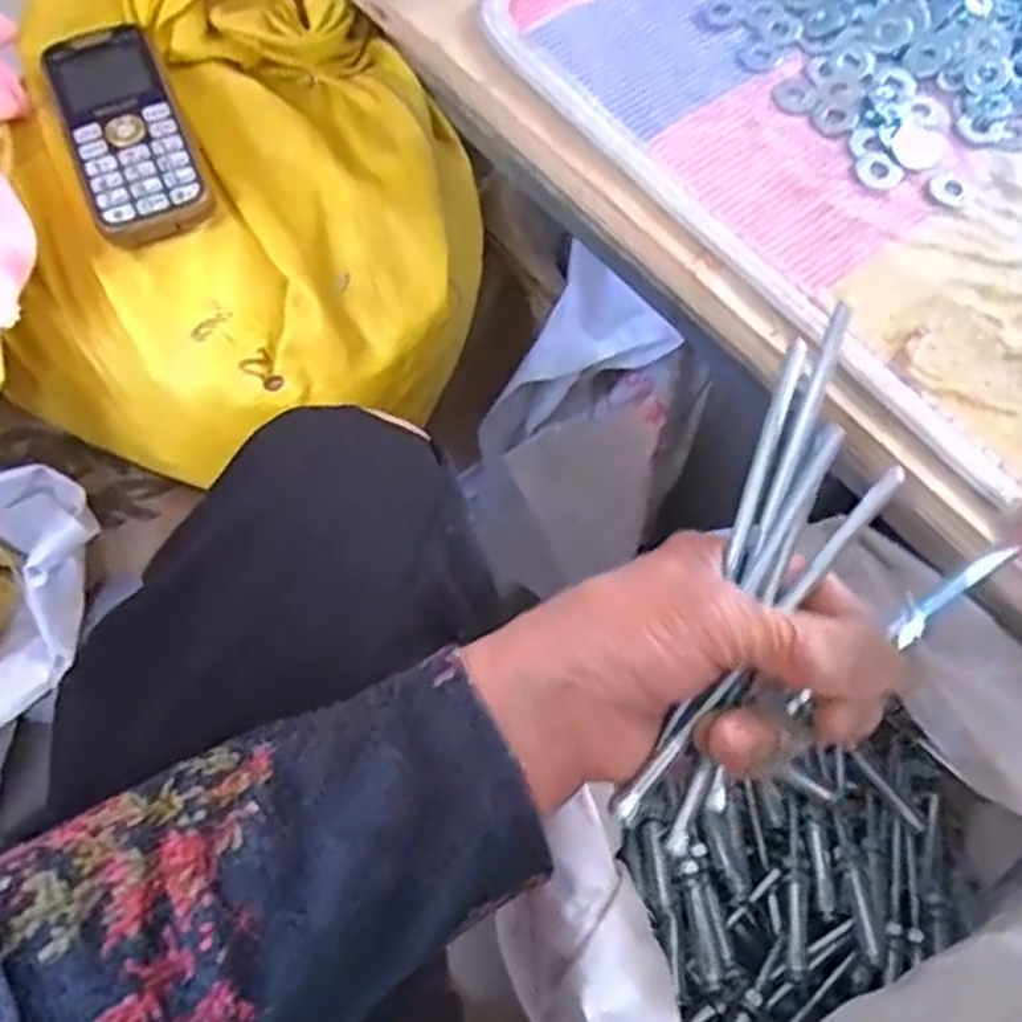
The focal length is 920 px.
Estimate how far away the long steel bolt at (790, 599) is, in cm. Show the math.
Edge pixels: (904, 471), (615, 819)
Physical size across the line of sight: about 14.8 cm
Apparent size = sqrt((904 - 615)^2 + (819 - 471)^2) = 452 px
Distance = focal length * physical size / apparent size = 920 * 14.8 / 452 = 30.1 cm
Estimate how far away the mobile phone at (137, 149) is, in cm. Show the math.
Edge pixels: (90, 32), (165, 238)
Physical size across the line of sight: about 11.4 cm
Apparent size = sqrt((165 - 90)^2 + (238 - 32)^2) = 219 px
Distance = focal length * physical size / apparent size = 920 * 11.4 / 219 = 47.9 cm
